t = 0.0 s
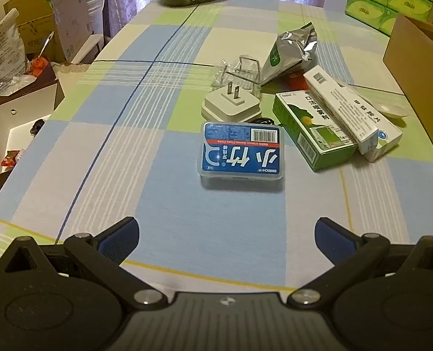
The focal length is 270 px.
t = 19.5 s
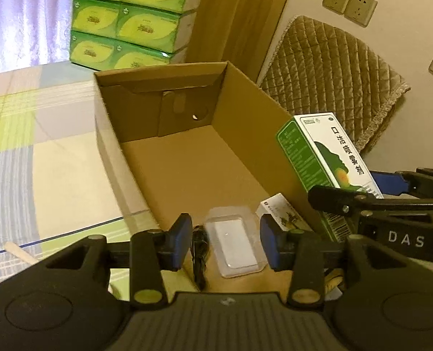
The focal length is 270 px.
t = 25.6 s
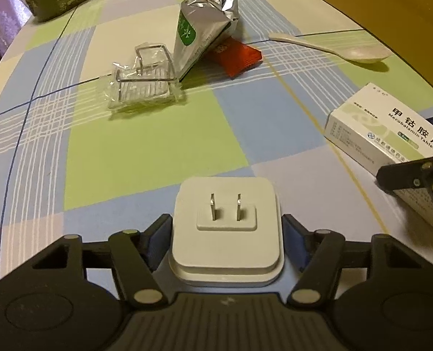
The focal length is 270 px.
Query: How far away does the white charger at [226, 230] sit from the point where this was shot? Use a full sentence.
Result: The white charger at [226, 230] lies at roughly 13.4 centimetres from the camera.
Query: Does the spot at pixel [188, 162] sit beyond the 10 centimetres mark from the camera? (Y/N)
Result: Y
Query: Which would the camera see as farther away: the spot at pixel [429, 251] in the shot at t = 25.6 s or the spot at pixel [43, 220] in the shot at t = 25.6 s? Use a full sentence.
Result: Depth comparison of the spot at pixel [429, 251] in the shot at t = 25.6 s and the spot at pixel [43, 220] in the shot at t = 25.6 s: the farther is the spot at pixel [43, 220] in the shot at t = 25.6 s.
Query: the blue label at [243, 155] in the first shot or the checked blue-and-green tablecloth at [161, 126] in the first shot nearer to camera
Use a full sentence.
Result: Between the blue label at [243, 155] in the first shot and the checked blue-and-green tablecloth at [161, 126] in the first shot, the one more in the foreground is the blue label.
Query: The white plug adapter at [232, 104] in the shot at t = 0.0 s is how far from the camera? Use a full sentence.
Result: In camera coordinates, the white plug adapter at [232, 104] in the shot at t = 0.0 s has a depth of 31.8 centimetres.
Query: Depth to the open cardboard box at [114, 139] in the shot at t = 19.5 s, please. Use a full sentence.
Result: From the lens, the open cardboard box at [114, 139] in the shot at t = 19.5 s is about 23.0 centimetres away.
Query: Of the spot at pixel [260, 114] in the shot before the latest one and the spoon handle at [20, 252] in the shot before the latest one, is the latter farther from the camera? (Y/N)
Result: N
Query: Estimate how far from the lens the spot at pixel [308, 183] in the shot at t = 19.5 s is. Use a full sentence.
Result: The spot at pixel [308, 183] in the shot at t = 19.5 s lies at roughly 20.0 centimetres from the camera.
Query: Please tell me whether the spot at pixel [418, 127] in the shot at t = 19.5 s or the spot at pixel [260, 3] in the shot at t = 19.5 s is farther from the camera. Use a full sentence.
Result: Comparing how far the spot at pixel [418, 127] in the shot at t = 19.5 s and the spot at pixel [260, 3] in the shot at t = 19.5 s are from the camera, the farther is the spot at pixel [260, 3] in the shot at t = 19.5 s.
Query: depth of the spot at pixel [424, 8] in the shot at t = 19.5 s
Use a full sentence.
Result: The spot at pixel [424, 8] in the shot at t = 19.5 s is at a depth of 41.4 centimetres.
